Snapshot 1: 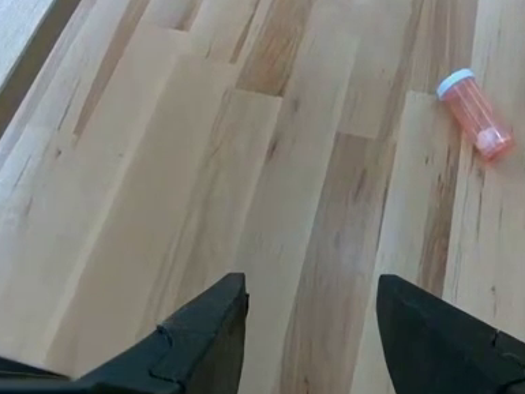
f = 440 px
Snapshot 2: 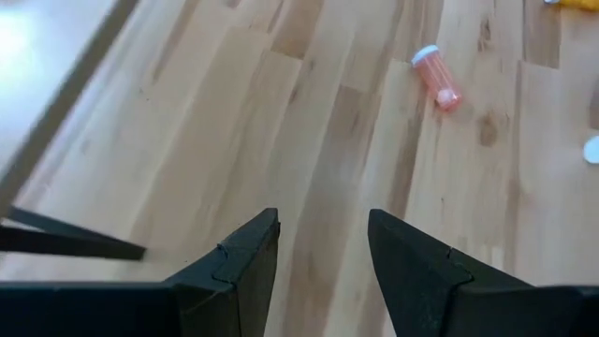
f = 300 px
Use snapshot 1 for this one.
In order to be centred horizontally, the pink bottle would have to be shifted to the left.
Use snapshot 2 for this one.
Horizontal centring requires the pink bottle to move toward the left.
